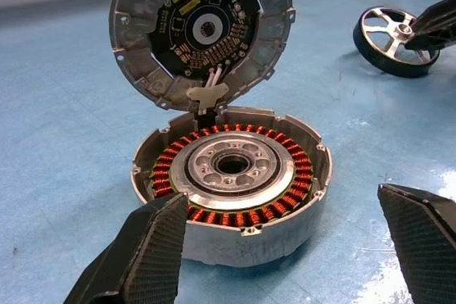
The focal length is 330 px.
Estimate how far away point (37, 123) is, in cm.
22.6
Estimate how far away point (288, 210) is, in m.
0.133
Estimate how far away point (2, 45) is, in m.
0.335
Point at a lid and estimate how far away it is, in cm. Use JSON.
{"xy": [200, 24], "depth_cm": 15.0}
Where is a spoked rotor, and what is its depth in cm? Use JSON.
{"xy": [382, 30], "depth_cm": 30.5}
